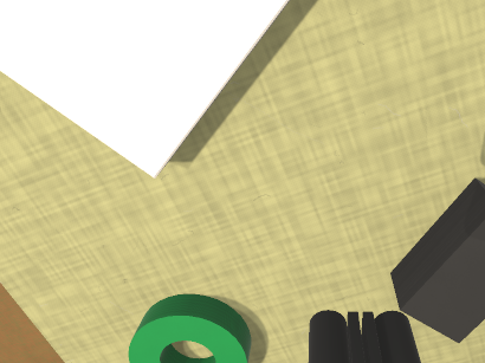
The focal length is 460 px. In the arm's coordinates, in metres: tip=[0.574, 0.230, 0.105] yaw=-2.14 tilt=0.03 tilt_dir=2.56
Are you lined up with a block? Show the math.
Block: pixel (470, 261)
Where the gripper would land: (335, 145)
Offset right in the image ≈ 0.062 m
Offset up in the image ≈ -0.046 m
Image right, in the arm's axes = (cos(yaw), sin(yaw)) = (cos(-2.14), sin(-2.14)) = (-0.539, -0.842)
Image up, in the arm's axes = (-sin(yaw), cos(yaw)) = (0.842, -0.539)
Move = offset right * image right + offset up * image up = 0.062 * (-0.539, -0.842) + (-0.046) * (0.842, -0.539) = (-0.072, -0.027) m
New position = tip + move = (0.574, 0.230) + (-0.072, -0.027) = (0.502, 0.203) m
Length of the move = sqrt((-0.072)^2 + (-0.027)^2) = 0.077 m
Lined up (within 0.02 m)? 0.077 >= 0.02, so no
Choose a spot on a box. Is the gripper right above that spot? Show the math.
Box: pixel (122, 13)
Where the gripper would land: (335, 145)
Offset right in the image ≈ -0.084 m
Offset up in the image ≈ 0.061 m
Image right, in the arm's axes = (cos(yaw), sin(yaw)) = (cos(-2.14), sin(-2.14)) = (-0.539, -0.842)
Image up, in the arm's axes = (-sin(yaw), cos(yaw)) = (0.842, -0.539)
Move = offset right * image right + offset up * image up = -0.084 * (-0.539, -0.842) + 0.061 * (0.842, -0.539) = (0.097, 0.038) m
New position = tip + move = (0.574, 0.230) + (0.097, 0.038) = (0.671, 0.268) m
Length of the move = sqrt(0.097^2 + 0.038^2) = 0.104 m
Lined up (within 0.02 m)? 0.104 >= 0.02, so no
